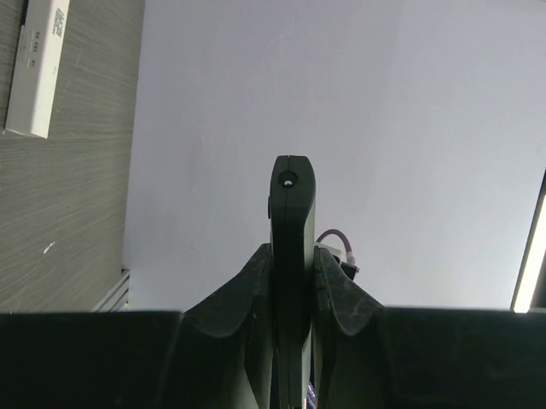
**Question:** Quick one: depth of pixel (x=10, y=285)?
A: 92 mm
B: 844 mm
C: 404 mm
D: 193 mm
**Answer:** C

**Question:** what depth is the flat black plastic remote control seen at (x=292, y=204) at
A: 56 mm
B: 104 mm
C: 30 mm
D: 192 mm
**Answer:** B

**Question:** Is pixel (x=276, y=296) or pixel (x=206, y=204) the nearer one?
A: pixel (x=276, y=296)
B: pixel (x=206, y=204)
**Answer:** A

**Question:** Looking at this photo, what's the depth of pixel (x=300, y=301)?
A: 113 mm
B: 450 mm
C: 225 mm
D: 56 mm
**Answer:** A

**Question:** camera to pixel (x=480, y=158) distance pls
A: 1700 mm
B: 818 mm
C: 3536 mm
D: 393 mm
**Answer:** B

